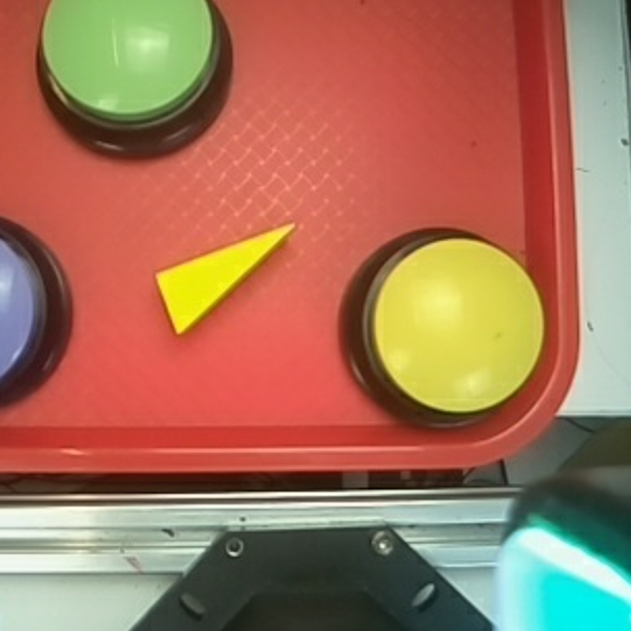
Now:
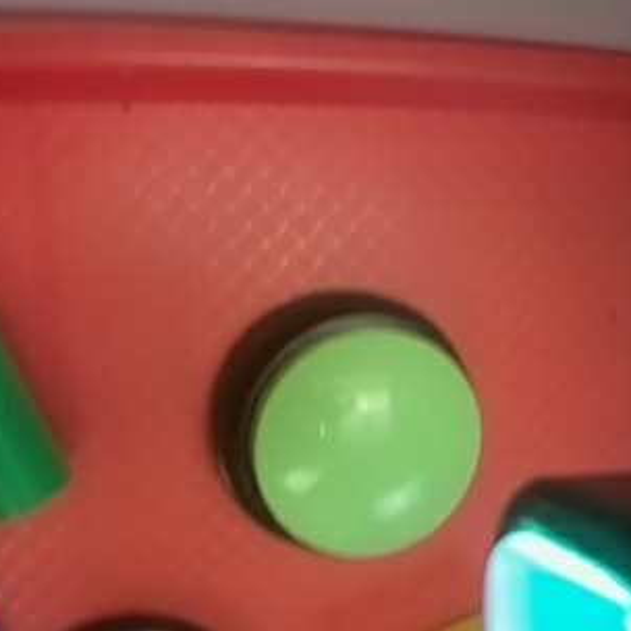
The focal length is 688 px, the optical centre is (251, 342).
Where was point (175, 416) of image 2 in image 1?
[18, 64]
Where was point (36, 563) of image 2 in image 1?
out of view
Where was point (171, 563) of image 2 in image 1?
[9, 176]
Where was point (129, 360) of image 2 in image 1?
out of view
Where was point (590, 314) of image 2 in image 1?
[349, 2]
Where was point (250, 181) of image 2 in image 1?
out of view
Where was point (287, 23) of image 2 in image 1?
out of view
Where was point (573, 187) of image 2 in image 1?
out of view
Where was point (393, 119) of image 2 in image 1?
out of view
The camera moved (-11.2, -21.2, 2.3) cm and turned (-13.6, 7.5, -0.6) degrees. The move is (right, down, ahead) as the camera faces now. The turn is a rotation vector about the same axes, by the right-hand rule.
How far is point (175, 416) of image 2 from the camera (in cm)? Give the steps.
In image 1: (18, 64)
Lens distortion: small
Without the rotation = (18, 64) rotated by (13.6, -7.5, 0.6) degrees = (-127, -180)
Parallax in y = -180 - 416 = -596 px
Pixels from centre = -180 - 342 = -522 px
Depth = (focal length * move down - pixels from centre * move ahead) / parallax = (688 * (-21.2) - (-522) * 2.3) / (-596) = (-14585.6 - (-1200.6)) / (-596) = -13385 / (-596) = 22.5 cm
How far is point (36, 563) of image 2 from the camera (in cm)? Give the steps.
In image 1: out of view, so can't triangulate
Depth by eye: about 22.0 cm
